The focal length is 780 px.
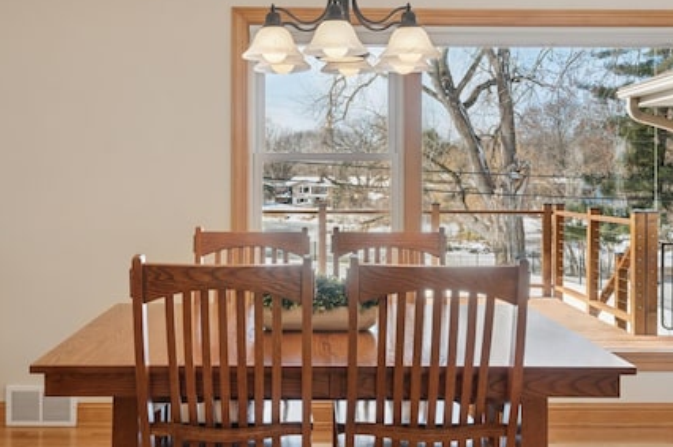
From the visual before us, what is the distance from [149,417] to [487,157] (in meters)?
2.56

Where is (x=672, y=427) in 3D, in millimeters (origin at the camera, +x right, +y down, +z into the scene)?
(1643, 995, 3907)

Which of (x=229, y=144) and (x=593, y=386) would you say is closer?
(x=593, y=386)

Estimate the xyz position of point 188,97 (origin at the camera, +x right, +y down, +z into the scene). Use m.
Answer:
(-0.73, -0.62, 3.78)

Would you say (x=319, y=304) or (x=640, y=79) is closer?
(x=319, y=304)

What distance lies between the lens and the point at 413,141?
3.91 m

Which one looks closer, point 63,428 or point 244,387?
point 244,387

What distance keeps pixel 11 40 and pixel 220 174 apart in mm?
1224

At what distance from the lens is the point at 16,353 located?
12.6 ft

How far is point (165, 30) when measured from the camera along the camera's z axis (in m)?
3.76

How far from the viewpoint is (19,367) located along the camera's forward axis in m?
3.82

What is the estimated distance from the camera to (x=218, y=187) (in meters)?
3.80

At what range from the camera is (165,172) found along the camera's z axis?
12.4 feet

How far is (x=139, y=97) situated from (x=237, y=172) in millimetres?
612

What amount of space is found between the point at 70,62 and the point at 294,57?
1864mm

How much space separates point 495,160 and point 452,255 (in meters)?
0.53

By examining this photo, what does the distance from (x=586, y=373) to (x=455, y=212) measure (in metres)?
2.09

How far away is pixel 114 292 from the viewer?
3.83 m

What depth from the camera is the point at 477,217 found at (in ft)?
13.1

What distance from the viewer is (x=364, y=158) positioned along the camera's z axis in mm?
3923

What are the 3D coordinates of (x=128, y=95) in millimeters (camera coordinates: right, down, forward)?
(-1023, -630, 3767)

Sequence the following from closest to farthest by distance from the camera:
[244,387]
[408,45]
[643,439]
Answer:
[244,387] → [408,45] → [643,439]

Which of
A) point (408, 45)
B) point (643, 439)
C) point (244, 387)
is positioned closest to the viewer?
point (244, 387)
